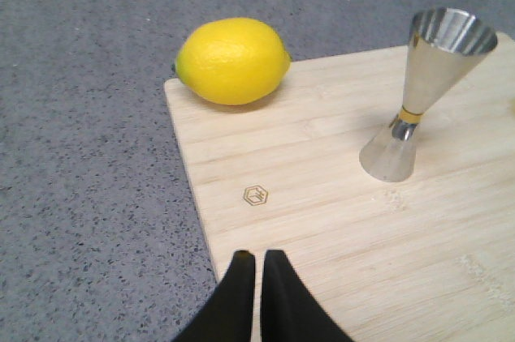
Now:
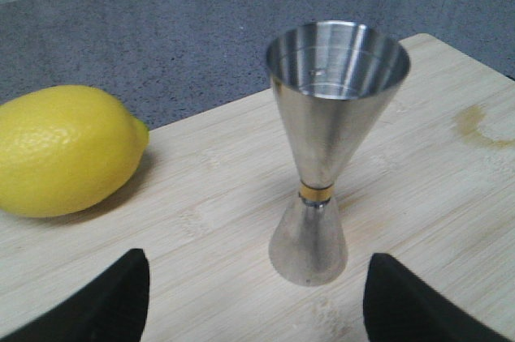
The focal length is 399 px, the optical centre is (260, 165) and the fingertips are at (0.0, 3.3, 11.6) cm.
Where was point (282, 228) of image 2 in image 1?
[373, 142]
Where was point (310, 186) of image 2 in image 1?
[408, 111]
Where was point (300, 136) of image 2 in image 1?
[416, 74]
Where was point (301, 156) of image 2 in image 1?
[413, 87]
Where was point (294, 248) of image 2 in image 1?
[382, 153]
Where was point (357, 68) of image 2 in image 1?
[461, 40]
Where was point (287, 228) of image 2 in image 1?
[380, 140]
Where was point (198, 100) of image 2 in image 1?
[309, 49]
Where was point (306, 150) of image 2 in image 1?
[418, 83]
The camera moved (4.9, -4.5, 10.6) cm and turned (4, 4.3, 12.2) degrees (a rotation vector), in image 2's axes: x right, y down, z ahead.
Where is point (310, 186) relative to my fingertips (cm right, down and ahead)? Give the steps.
Same point in image 1: (408, 111)
Lens distortion: small
Without the rotation = (408, 111) rotated by (-4, -4.3, -12.2) degrees = (363, 114)
Shift in y = 114 − 186 = -72 px
Pixels from centre = 114 − 165 = -51 px
Depth = (focal length × move down − pixels from centre × move ahead) / shift = (399 × (-4.5) − (-51) × 10.6) / (-72) = (-1795.5 − (-540.6)) / (-72) = -1254.9 / (-72) = 17.4 cm
Right of the camera = (x − centre x) × depth / focal length = (310 − 260) × 17.4 / 399 = 2.2 cm
Down from the camera = (y − centre y) × depth / focal length = (186 − 165) × 17.4 / 399 = 0.9 cm
From the fingertips = (right, down, depth) − fingertips = (2.2, 0.9, 17.4) − (0.0, 3.3, 11.6) = (2.2, -2.4, 5.8) cm
Between the fingers? no
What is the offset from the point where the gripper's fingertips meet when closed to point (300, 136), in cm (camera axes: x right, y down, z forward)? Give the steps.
Same point in image 1: (416, 74)
Lens distortion: small
Without the rotation = (416, 74) rotated by (-4, -4.3, -12.2) degrees = (362, 78)
Shift in x = 362 − 300 = 62 px
Pixels from centre = 362 − 260 = 102 px
Depth = (focal length × move right − pixels from centre × move ahead) / shift = (399 × 4.9 − 102 × 10.6) / 62 = (1955.1 − 1081.2) / 62 = 873.9 / 62 = 14.1 cm
Right of the camera = (x − centre x) × depth / focal length = (300 − 260) × 14.1 / 399 = 1.4 cm
Down from the camera = (y − centre y) × depth / focal length = (136 − 165) × 14.1 / 399 = -1.0 cm
From the fingertips = (right, down, depth) − fingertips = (1.4, -1.0, 14.1) − (0.0, 3.3, 11.6) = (1.4, -4.3, 2.5) cm
Between the fingers? no
